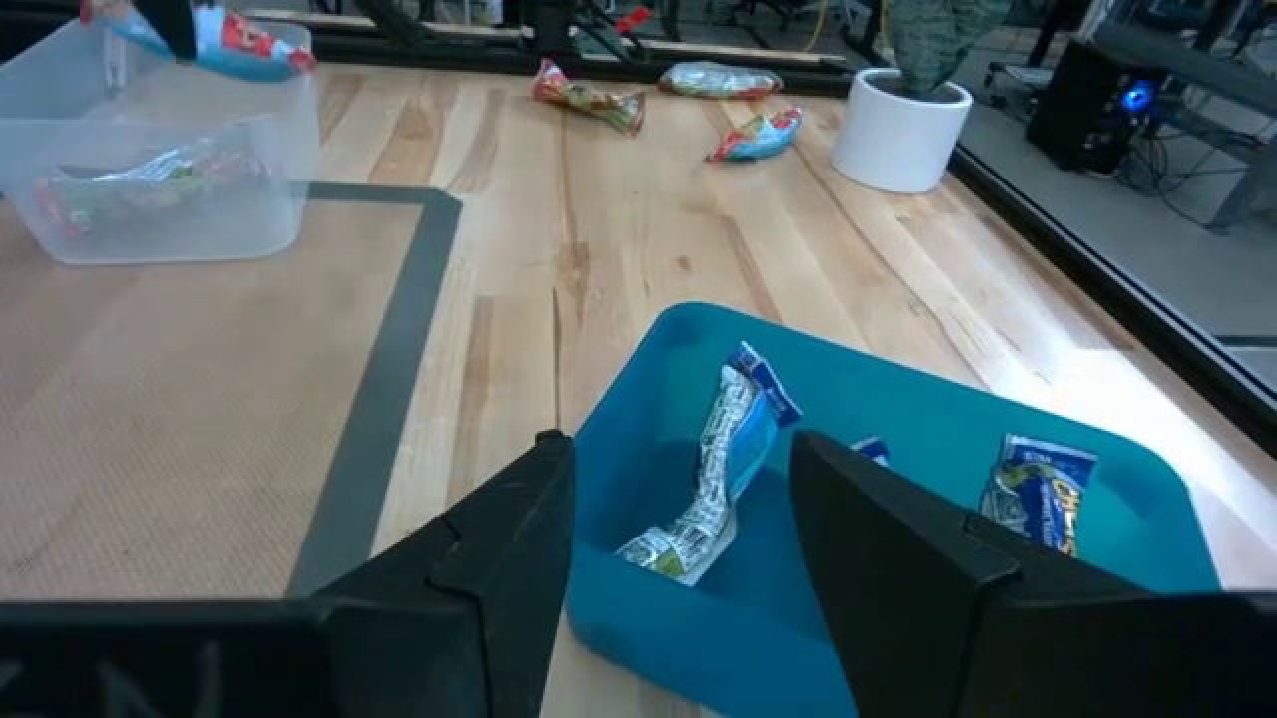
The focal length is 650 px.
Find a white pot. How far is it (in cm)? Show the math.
Pixel: (898, 138)
Endpoints: (847, 117), (953, 146)
Apparent size = √((953 - 847)² + (146 - 117)²) = 110 px
Actual size ≈ 8.7 cm
Distance from the camera = focal length · actual size / apparent size = 650 · 8.7 / 110 = 51.4 cm
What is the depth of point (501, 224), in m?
0.431
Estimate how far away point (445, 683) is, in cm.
5.1
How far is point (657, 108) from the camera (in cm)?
63.9
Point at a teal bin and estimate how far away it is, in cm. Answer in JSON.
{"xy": [725, 639], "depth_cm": 17.5}
